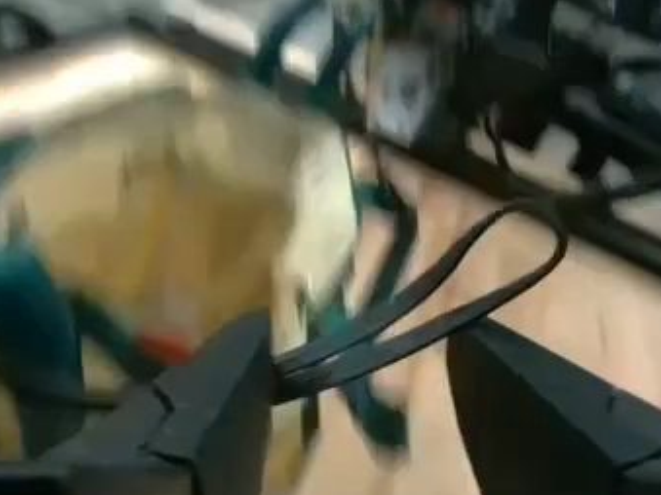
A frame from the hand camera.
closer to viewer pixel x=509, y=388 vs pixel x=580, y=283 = pixel x=509, y=388
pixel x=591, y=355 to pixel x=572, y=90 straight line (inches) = 22
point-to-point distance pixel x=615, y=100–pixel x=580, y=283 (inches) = 17
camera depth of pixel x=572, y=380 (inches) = 3
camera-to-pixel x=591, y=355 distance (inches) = 19
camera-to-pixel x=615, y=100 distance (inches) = 35
